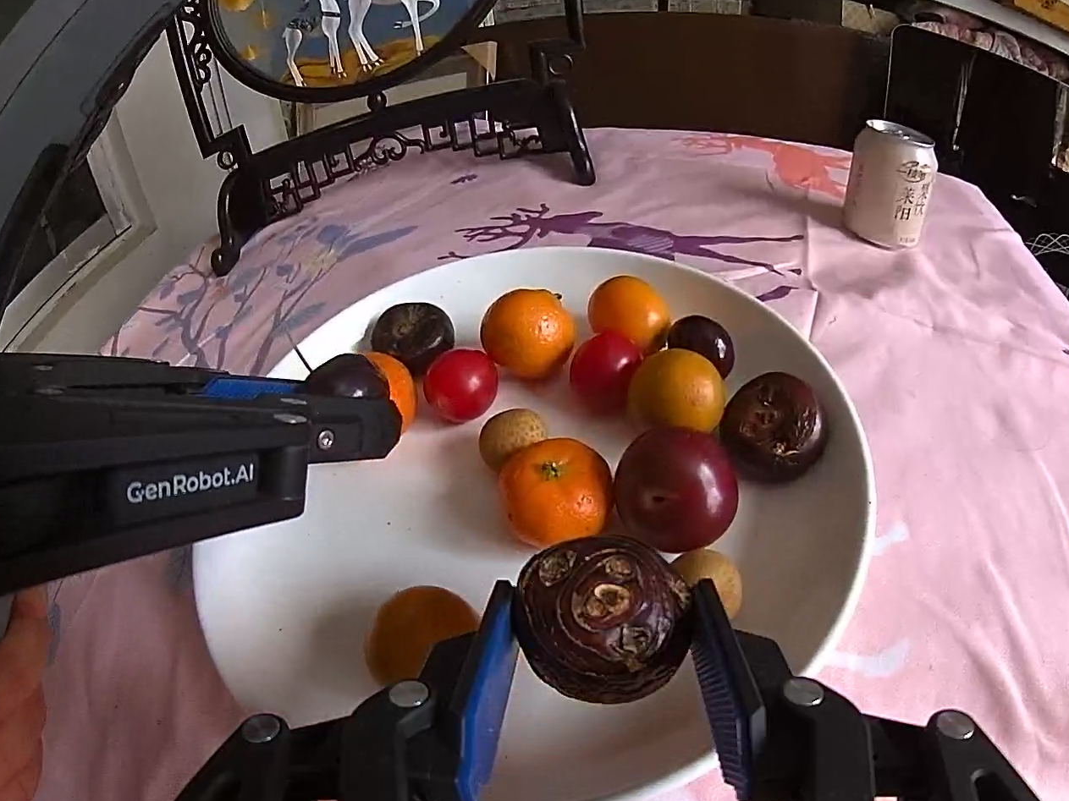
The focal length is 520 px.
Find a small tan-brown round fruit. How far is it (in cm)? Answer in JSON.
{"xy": [519, 428], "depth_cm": 18.5}
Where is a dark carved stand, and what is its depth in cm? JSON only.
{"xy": [504, 119], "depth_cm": 41.4}
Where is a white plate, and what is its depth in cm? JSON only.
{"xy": [288, 596], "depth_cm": 16.3}
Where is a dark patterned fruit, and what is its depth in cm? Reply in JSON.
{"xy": [598, 607], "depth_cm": 10.6}
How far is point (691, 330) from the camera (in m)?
0.205
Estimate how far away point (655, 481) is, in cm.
15.4
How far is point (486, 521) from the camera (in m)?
0.186
